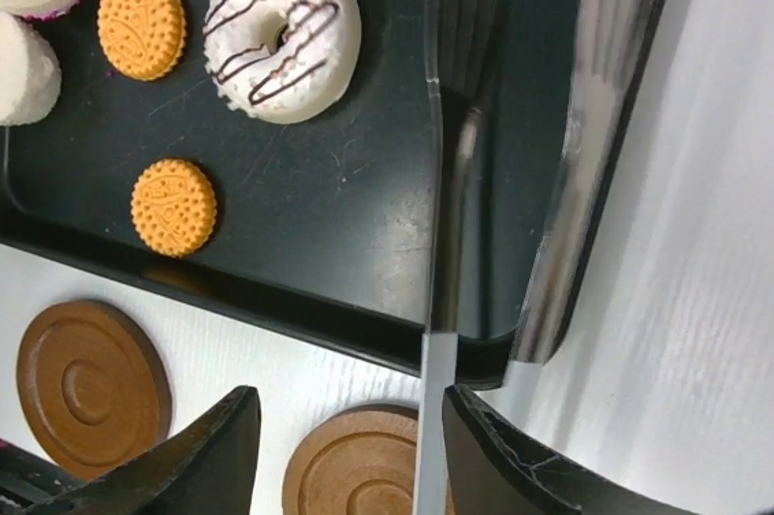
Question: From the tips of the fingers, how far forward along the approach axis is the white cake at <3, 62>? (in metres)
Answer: 0.210

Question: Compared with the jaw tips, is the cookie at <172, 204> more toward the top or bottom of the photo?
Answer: top

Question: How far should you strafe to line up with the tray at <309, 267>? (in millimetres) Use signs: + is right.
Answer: -21

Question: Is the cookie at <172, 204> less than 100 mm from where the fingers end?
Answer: no

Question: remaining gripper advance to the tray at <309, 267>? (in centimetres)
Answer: 12.1

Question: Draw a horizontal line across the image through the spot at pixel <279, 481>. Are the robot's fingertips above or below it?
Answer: above

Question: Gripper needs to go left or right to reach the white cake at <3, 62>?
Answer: left

